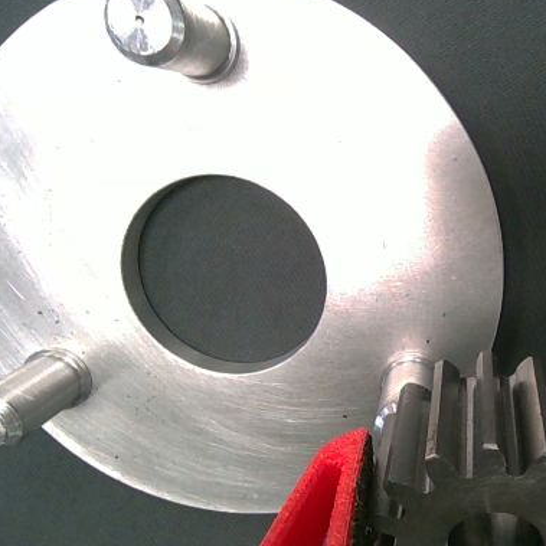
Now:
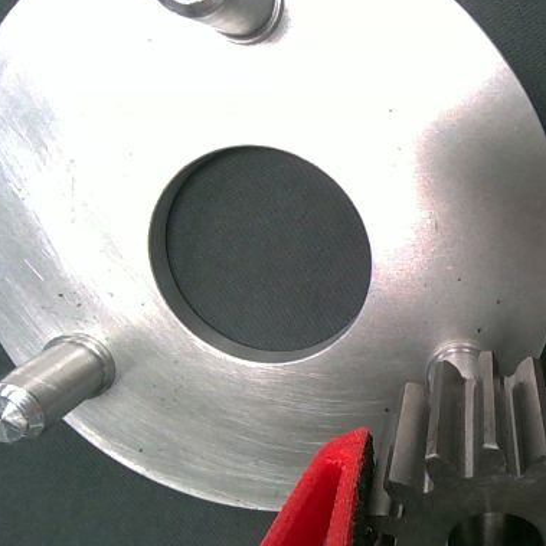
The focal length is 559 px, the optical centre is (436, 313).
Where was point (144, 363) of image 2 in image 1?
[119, 375]
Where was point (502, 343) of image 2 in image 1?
[449, 353]
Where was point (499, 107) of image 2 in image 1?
[438, 137]
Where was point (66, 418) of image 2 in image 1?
[45, 427]
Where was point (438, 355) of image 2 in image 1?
[391, 364]
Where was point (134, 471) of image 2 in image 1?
[111, 477]
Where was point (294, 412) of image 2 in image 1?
[259, 419]
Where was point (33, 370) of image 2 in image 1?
[13, 383]
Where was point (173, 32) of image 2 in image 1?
[138, 76]
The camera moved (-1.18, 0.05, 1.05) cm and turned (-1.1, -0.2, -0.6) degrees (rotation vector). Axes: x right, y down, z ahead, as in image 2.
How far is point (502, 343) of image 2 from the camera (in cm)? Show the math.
Same point in image 1: (449, 353)
Lens distortion: small
Without the rotation = (449, 353) rotated by (1.1, 0.2, 0.6) degrees = (451, 342)
Parallax in x = 451 - 502 = -51 px
Pixels from centre = 451 - 436 = 15 px
Depth = (focal length * move right - pixels from centre * move ahead) / parallax = (559 * (-1.18) - 15 * 1.05) / (-51) = (-659.62 - 15.75) / (-51) = -675.37 / (-51) = 13.2 cm
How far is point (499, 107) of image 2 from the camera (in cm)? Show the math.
Same point in image 1: (438, 137)
Lens distortion: small
Without the rotation = (438, 137) rotated by (1.1, 0.2, 0.6) degrees = (442, 125)
Parallax in x = 442 - 499 = -57 px
Pixels from centre = 442 - 436 = 6 px
Depth = (focal length * move right - pixels from centre * move ahead) / parallax = (559 * (-1.18) - 6 * 1.05) / (-57) = (-659.62 - 6.3) / (-57) = -665.92 / (-57) = 11.7 cm
